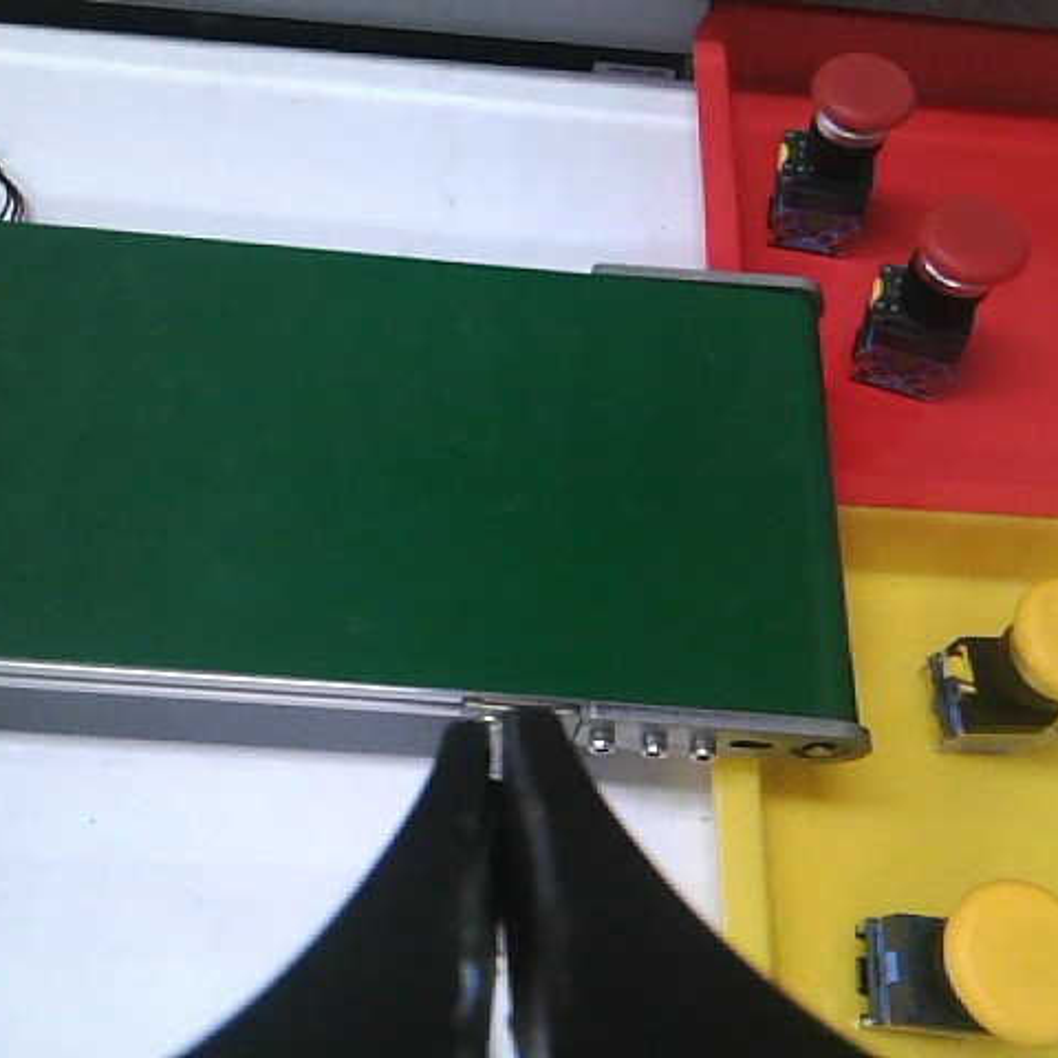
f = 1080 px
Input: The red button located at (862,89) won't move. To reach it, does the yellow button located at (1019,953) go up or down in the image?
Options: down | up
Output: up
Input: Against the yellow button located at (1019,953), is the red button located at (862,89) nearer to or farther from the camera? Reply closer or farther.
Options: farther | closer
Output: farther
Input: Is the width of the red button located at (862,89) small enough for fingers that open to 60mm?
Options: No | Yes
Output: Yes
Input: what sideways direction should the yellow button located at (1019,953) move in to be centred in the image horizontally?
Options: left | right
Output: left
